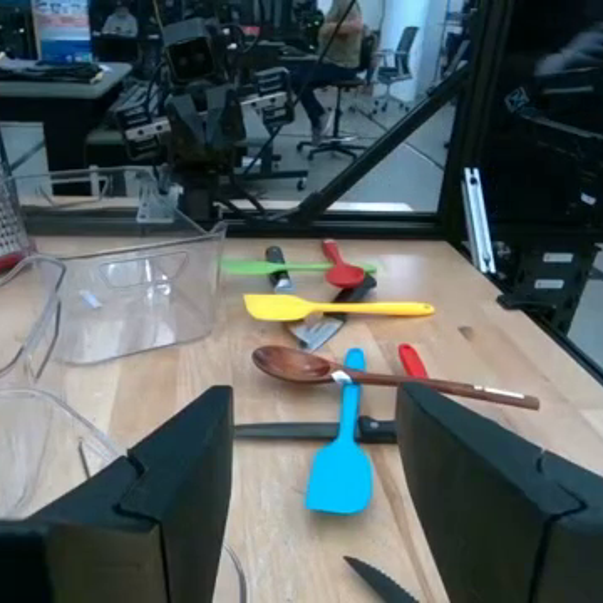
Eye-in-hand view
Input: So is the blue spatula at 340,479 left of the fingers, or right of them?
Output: right
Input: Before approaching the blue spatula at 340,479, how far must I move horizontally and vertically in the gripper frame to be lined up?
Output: Move the gripper 4.0cm to the right and 16.3cm down.
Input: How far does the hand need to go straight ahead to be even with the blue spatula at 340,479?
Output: That'd be 18.7cm.
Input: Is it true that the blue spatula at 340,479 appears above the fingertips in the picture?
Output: No.
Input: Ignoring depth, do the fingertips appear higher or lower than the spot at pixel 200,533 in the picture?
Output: In the picture, the fingertips appear higher than the spot at pixel 200,533.
